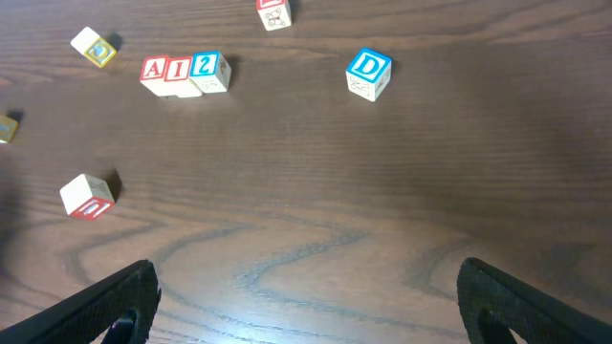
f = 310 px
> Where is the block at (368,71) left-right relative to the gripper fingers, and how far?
I'd say 5.6 centimeters to the right.
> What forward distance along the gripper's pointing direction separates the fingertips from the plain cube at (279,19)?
Looks like 30.3 centimeters.
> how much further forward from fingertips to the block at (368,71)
21.1 centimeters ahead.
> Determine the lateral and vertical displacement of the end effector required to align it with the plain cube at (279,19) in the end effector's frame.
Move 2.8 centimeters to the left and 8.1 centimeters up.
